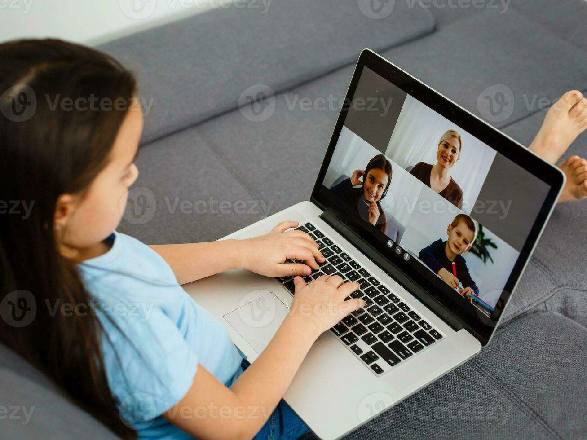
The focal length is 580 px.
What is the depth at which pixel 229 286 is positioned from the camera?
3.30 feet

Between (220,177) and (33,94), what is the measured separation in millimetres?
849

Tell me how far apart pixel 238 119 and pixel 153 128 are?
0.77 ft

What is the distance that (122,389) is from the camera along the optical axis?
71 centimetres

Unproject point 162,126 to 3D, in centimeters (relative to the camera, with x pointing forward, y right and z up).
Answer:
(151, -34, 24)

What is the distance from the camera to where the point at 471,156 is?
872 mm

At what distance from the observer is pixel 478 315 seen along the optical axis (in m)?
0.89

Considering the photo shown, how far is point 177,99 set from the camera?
5.02 ft

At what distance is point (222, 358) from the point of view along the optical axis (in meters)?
0.87

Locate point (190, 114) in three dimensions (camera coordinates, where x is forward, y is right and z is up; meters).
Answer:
(1.54, -0.28, 0.28)

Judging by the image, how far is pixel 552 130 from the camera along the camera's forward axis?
1321 mm

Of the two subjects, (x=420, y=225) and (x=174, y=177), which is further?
(x=174, y=177)

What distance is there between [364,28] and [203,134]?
0.64 m

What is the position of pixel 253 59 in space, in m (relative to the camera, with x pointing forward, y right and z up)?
(1.64, -0.11, 0.46)

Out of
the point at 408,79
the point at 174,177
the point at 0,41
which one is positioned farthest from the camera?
the point at 0,41

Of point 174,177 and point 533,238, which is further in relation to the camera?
point 174,177

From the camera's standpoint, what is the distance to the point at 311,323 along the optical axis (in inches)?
34.0

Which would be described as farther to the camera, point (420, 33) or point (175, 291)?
point (420, 33)

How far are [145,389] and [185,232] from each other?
0.63 metres

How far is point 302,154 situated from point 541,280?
2.10 ft

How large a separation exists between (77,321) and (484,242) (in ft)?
1.90

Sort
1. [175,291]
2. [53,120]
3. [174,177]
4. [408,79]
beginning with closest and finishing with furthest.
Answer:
[53,120] < [175,291] < [408,79] < [174,177]

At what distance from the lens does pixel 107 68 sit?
652 mm
